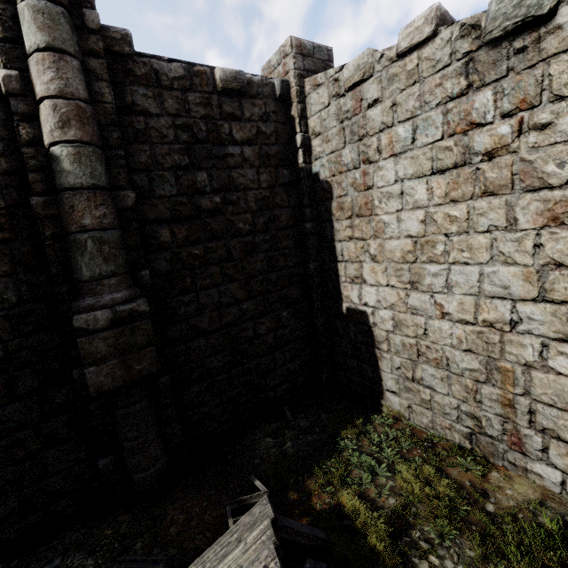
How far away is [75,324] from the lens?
404 centimetres

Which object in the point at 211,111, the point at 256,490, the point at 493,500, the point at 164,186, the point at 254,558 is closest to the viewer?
the point at 254,558

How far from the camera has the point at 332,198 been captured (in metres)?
6.39

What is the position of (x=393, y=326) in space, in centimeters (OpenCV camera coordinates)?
(219, 84, 568)

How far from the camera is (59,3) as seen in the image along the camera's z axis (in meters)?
3.96

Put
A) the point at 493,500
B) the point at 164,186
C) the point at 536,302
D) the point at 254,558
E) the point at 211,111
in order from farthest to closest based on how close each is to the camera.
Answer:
the point at 211,111, the point at 164,186, the point at 493,500, the point at 536,302, the point at 254,558

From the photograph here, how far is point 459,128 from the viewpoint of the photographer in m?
4.07

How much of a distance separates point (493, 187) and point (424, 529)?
469 cm

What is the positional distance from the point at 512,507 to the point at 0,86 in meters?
9.14

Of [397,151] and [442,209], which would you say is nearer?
[442,209]

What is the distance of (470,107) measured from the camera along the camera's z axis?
12.8 ft

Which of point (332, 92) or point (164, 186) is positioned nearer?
point (164, 186)

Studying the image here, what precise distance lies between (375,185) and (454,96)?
5.61 ft

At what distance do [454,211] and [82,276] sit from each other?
571 centimetres

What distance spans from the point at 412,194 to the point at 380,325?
104 inches

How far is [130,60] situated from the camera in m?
4.88

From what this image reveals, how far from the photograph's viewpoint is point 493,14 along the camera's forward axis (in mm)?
3465

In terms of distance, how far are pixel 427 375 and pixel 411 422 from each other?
1.27 m

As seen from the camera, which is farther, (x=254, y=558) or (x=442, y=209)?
(x=442, y=209)

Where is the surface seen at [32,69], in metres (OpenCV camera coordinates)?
(-3.49, -2.97, 3.94)

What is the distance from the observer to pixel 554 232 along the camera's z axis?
11.3ft

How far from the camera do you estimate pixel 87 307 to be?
4219 mm

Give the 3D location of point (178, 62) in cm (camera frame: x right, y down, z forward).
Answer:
(-196, -412, 529)
